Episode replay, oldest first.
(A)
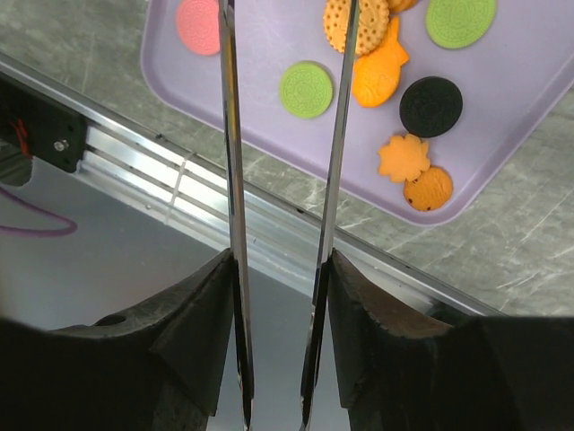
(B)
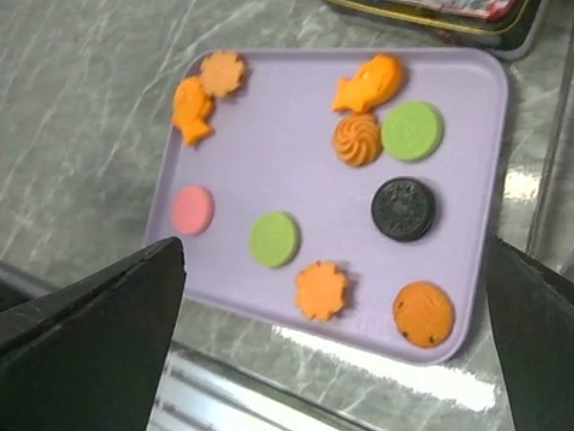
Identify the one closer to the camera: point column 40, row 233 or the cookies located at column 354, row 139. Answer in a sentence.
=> Of point column 40, row 233 and the cookies located at column 354, row 139, the one in front from the camera's view is the cookies located at column 354, row 139.
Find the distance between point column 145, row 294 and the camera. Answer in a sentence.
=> The estimated depth of point column 145, row 294 from the camera is 13.1 centimeters.
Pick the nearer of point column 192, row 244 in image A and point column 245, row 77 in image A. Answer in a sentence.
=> Depth-wise, of point column 192, row 244 in image A and point column 245, row 77 in image A, the nearer is point column 245, row 77 in image A.
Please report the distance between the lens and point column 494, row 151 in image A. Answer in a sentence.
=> In camera coordinates, point column 494, row 151 in image A has a depth of 28.6 centimeters.
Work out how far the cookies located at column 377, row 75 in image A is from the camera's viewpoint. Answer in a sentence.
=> Relative to the camera, the cookies located at column 377, row 75 in image A sits at a depth of 26.0 centimeters.
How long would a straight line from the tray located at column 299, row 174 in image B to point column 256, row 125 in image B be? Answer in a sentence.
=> Going straight from the tray located at column 299, row 174 in image B to point column 256, row 125 in image B covers 6.6 centimeters.
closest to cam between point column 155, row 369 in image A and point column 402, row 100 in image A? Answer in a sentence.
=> Between point column 402, row 100 in image A and point column 155, row 369 in image A, the nearer to the camera turns out to be point column 155, row 369 in image A.
